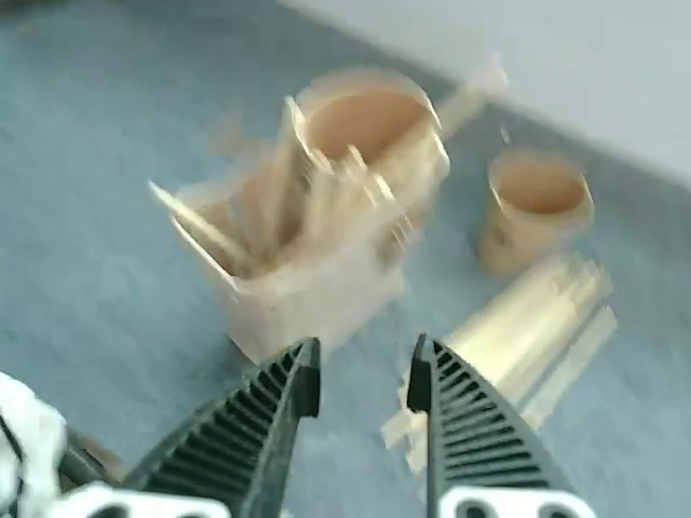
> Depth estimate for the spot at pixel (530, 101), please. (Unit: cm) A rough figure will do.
61
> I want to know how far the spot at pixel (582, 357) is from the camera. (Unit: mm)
440
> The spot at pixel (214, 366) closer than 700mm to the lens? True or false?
true
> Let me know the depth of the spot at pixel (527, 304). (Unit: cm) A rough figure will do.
46
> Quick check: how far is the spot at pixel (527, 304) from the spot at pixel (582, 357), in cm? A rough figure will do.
7
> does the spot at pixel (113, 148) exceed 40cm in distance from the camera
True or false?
true
